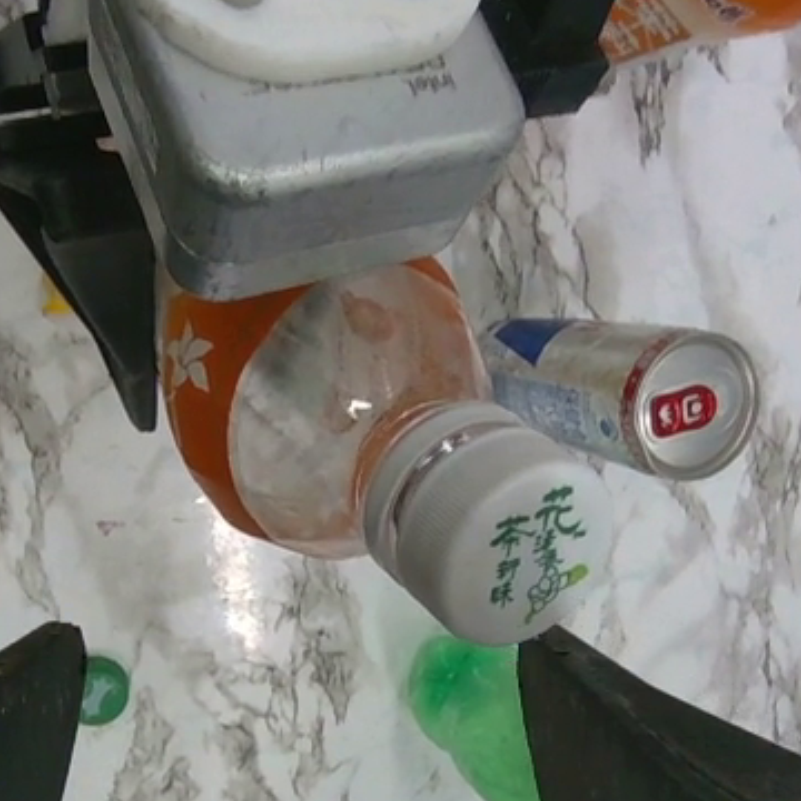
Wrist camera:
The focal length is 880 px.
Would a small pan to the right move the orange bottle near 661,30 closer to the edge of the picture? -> No
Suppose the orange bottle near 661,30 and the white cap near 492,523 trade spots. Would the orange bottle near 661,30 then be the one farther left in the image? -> Yes
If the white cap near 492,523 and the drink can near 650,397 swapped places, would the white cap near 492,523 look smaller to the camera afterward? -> Yes
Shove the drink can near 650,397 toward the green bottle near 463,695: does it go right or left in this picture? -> Left
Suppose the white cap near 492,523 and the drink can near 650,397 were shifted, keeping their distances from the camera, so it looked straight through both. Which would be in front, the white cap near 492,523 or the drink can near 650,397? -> The white cap
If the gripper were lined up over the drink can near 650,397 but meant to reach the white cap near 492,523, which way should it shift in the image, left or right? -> Left
